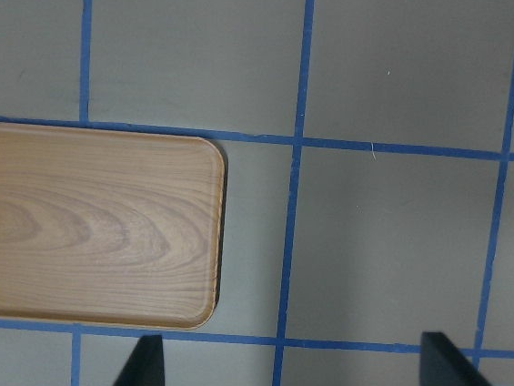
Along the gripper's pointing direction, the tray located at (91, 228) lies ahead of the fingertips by 12.9 inches.
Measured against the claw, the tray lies left.
